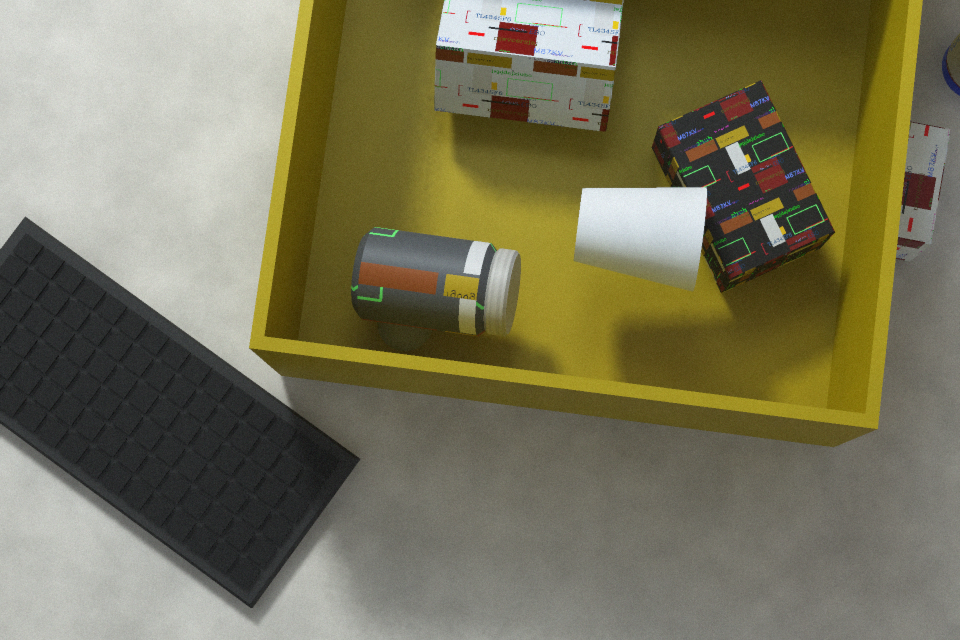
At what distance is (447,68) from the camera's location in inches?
52.98

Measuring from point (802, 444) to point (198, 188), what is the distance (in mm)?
475

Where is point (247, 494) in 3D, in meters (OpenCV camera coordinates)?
(-0.165, 0.123, 1.372)

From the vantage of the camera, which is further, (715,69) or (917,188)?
(715,69)

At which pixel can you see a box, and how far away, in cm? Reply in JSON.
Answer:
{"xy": [528, 60], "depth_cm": 132.9}

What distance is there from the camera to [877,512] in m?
1.379

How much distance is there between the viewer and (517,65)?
4.377 feet

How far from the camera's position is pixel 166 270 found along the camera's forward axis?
1.412 metres

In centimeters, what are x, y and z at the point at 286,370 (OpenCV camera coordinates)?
(-13.5, 3.5, 135.2)

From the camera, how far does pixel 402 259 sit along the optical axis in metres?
1.308

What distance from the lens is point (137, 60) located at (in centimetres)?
143.3

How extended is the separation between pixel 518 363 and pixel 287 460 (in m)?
0.179

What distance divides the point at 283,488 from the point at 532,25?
0.369m

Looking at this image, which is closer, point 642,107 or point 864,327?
point 864,327

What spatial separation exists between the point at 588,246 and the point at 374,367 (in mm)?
167

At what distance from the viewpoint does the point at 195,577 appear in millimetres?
1382

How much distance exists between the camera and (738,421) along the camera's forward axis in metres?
1.288
